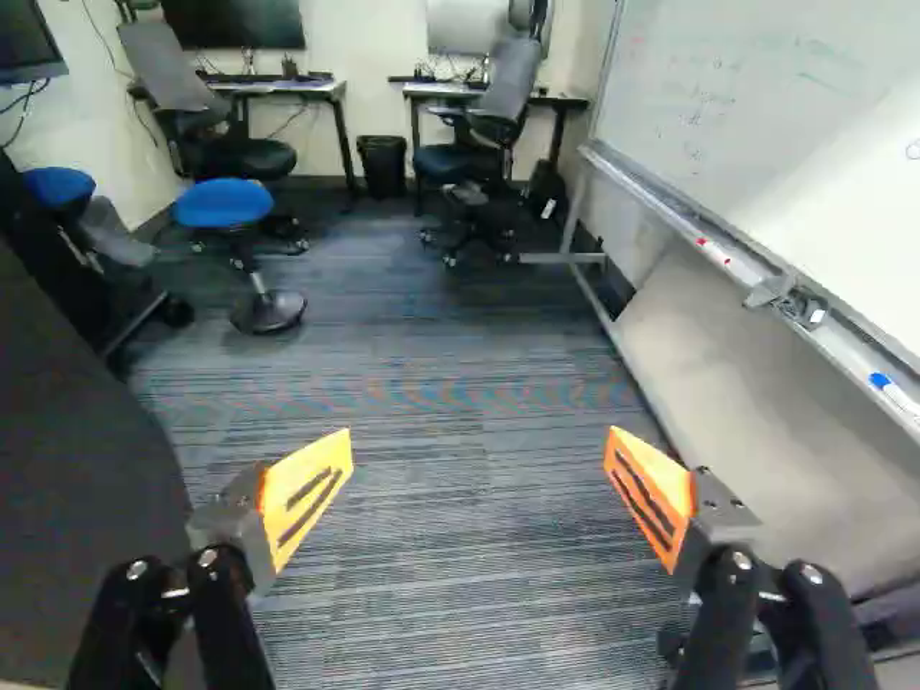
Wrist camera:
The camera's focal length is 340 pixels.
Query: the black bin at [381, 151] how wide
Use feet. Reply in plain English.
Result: Looks like 1.0 feet.
